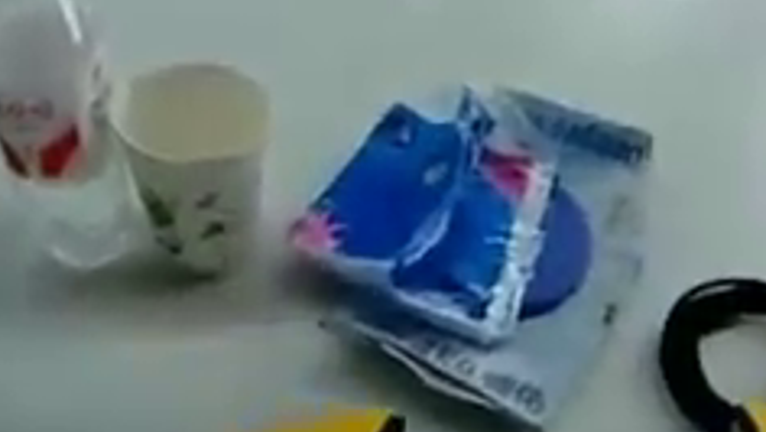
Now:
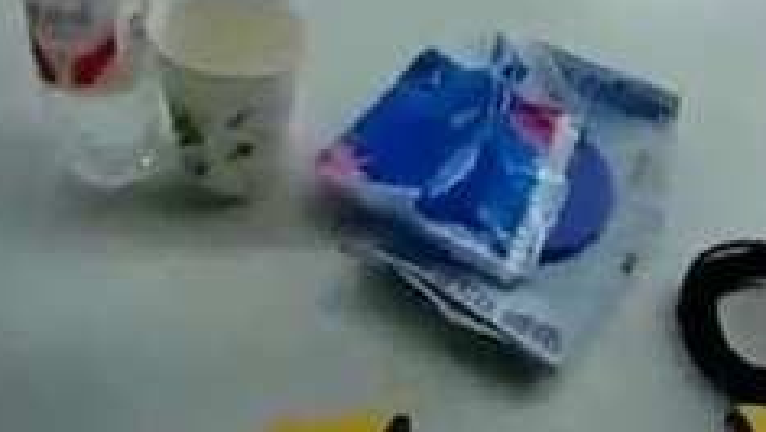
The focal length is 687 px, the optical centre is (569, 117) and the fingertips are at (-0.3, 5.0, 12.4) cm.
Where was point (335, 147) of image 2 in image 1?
[309, 215]
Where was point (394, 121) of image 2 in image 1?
[366, 182]
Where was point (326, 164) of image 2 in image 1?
[299, 234]
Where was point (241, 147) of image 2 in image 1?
[213, 226]
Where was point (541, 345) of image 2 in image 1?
[524, 406]
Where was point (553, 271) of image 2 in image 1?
[533, 327]
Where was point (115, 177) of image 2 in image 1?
[92, 258]
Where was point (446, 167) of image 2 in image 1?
[418, 233]
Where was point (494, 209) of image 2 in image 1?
[470, 269]
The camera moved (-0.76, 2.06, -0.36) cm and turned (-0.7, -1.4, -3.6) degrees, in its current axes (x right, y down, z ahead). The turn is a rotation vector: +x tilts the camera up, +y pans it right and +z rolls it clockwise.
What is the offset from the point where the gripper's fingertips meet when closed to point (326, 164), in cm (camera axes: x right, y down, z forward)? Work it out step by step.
Same point in image 1: (299, 234)
Lens distortion: too large to triangulate
Depth by eye ≈ 29.9 cm
Right of the camera ≈ -11.1 cm
Down from the camera ≈ 2.1 cm
Offset = (right, down, depth) − fingertips = (-11.1, 2.1, 29.9) − (-0.3, 5.0, 12.4) = (-10.8, -2.9, 17.5) cm
Would closing now pinch that exact spot? no
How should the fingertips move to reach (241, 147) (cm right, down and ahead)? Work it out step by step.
Same point in image 1: (213, 226)
Lens distortion: too large to triangulate
Depth by eye ≈ 27.1 cm
Right of the camera ≈ -14.1 cm
Down from the camera ≈ 1.3 cm
Offset = (right, down, depth) − fingertips = (-14.1, 1.3, 27.1) − (-0.3, 5.0, 12.4) = (-13.8, -3.7, 14.7) cm
Would closing now pinch that exact spot? no
